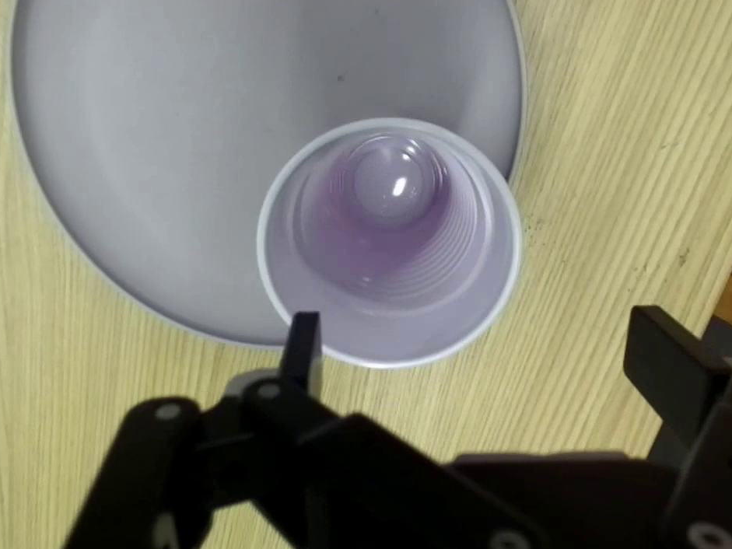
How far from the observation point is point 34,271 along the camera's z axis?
34.8 centimetres

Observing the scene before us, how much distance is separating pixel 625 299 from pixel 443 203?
0.123 meters

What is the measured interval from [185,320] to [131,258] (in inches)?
1.86

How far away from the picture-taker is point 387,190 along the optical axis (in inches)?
12.02

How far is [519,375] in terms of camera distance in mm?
348

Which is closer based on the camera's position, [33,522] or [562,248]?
[562,248]

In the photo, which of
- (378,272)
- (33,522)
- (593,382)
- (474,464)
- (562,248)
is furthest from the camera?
(33,522)

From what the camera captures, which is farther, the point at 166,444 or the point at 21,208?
the point at 21,208

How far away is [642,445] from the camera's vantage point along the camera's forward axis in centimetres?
36.0

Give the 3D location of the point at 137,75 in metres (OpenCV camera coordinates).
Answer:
(-0.121, -0.105, 0.302)

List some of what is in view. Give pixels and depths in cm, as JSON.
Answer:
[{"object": "cup", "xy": [402, 327], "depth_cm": 24.0}]

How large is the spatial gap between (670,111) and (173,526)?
29.7 cm

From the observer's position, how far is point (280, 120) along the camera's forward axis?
30.4cm

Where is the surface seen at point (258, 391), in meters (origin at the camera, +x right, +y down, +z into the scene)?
(-0.022, 0.024, 0.115)

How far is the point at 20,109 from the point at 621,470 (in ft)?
1.075

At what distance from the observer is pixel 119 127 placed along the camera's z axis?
31.1 cm

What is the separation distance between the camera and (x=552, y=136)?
29.7cm

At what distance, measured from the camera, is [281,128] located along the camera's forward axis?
0.306 metres
